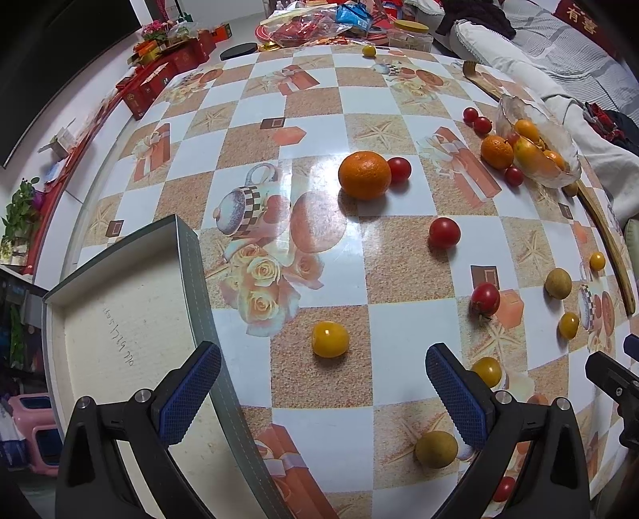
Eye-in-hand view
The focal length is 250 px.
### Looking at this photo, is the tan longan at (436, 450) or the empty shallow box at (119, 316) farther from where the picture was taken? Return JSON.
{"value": "empty shallow box"}

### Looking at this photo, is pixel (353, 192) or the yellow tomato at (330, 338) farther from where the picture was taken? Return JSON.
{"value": "pixel (353, 192)"}

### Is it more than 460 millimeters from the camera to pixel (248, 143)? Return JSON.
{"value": false}

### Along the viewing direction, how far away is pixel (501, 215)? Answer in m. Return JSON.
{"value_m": 0.171}

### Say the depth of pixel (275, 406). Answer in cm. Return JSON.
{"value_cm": 13.9}

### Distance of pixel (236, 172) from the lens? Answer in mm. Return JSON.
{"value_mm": 201}

